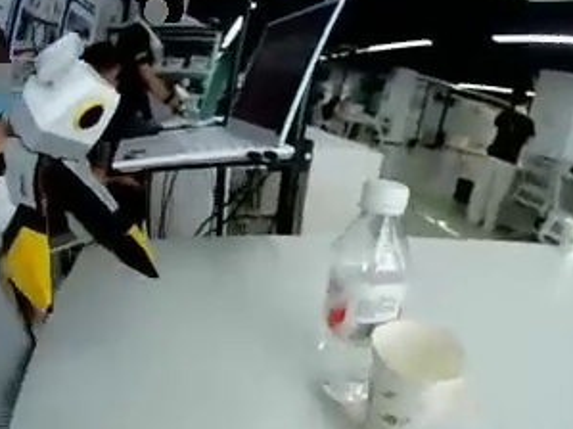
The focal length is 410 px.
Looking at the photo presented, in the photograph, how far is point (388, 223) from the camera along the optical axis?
0.274m

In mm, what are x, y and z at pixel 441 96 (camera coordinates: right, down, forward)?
(2048, -1761, 5318)

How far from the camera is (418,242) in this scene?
0.727 meters

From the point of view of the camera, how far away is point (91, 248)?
0.602m

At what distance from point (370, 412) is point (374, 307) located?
77 mm

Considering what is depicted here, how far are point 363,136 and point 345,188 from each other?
12.125ft

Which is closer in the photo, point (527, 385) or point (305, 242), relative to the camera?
point (527, 385)

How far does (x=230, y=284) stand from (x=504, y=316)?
0.362 meters

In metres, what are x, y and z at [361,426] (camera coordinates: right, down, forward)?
(0.051, 0.161, 0.275)

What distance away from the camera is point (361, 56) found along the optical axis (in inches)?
217.69

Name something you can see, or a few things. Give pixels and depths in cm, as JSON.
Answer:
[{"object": "bottle", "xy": [361, 293], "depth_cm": 27.3}, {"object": "cup", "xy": [412, 380], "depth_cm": 22.2}]

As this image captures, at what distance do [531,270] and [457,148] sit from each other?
472.3 cm

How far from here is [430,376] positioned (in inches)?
8.69

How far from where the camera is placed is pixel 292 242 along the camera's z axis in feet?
2.191

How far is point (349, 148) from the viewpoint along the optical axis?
2.124 m

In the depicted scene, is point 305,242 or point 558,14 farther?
point 558,14

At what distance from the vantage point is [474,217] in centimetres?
420.6
